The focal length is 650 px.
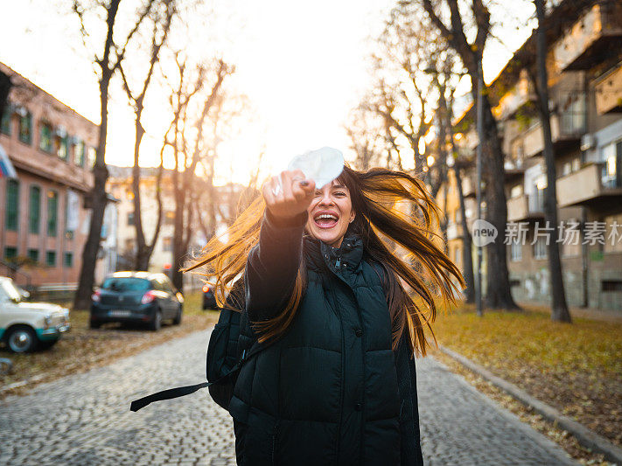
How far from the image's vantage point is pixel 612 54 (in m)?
15.9

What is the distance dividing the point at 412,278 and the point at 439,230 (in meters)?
0.98

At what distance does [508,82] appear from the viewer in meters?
17.2

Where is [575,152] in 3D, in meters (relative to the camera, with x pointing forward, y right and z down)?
(29.35, 11.90, -3.63)

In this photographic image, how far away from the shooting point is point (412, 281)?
8.54ft

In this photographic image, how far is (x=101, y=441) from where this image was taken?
581cm

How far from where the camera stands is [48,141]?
130 feet

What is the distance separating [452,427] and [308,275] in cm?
490

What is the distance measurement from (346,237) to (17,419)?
5.66 m

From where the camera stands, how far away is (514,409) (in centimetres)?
751

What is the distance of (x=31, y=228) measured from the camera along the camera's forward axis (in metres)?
38.2

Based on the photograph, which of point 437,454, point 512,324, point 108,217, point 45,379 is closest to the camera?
point 437,454

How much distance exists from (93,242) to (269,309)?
69.3 feet

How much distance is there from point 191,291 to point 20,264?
97.5 ft

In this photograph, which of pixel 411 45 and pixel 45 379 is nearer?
pixel 45 379

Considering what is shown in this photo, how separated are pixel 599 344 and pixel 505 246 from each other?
1079 cm

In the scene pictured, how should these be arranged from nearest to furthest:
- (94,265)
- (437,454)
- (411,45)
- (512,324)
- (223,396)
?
(223,396)
(437,454)
(512,324)
(94,265)
(411,45)

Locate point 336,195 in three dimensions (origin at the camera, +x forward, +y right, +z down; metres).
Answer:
(2.45, 0.10, -0.14)

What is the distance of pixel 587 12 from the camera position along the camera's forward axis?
13170 millimetres

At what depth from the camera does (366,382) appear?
206 cm

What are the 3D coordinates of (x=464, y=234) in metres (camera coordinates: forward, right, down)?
(28.56, 6.70, 0.08)

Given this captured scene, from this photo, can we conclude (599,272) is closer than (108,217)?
Yes

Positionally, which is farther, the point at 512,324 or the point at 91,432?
the point at 512,324
